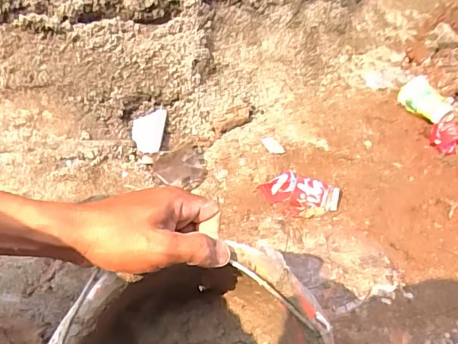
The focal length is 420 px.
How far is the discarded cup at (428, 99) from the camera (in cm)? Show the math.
Edge pixels: (404, 85), (440, 121)
True size ≈ 10.1 cm
Size in the image = √((440 - 404)² + (121 - 85)²) = 51 px
Distance = focal length · true size / size in the image = 420 · 10.1 / 51 = 83.2 cm
